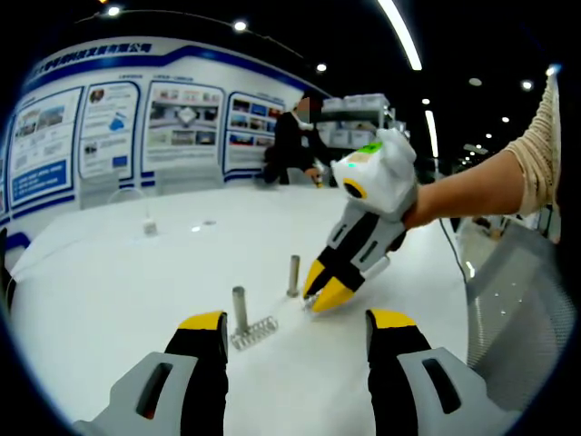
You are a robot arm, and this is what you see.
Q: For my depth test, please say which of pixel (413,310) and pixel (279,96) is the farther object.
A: pixel (279,96)
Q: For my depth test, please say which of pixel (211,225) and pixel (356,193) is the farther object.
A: pixel (211,225)
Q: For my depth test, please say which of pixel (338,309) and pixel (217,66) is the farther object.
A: pixel (217,66)
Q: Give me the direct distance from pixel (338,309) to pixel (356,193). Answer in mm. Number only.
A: 147
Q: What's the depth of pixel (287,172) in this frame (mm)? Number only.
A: 1481
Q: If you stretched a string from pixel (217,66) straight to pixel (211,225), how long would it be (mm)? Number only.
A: 2388
